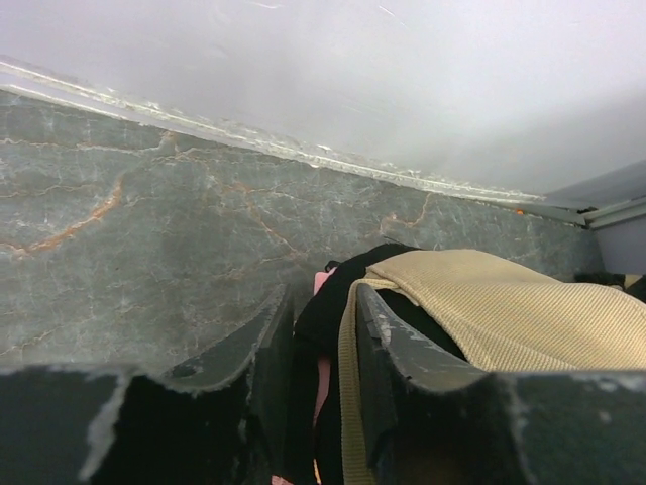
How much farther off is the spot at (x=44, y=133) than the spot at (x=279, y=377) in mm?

The gap is 186 millimetres.

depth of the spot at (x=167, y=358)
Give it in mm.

Its depth is about 285 millimetres.

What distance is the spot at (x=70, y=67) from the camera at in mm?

About 273 millimetres.

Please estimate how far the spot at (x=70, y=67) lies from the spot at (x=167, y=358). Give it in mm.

Roughly 217 millimetres.

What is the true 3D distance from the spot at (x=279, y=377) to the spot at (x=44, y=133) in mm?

Best guess: 291 millimetres.

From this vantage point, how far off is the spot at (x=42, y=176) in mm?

The depth is 274 millimetres.

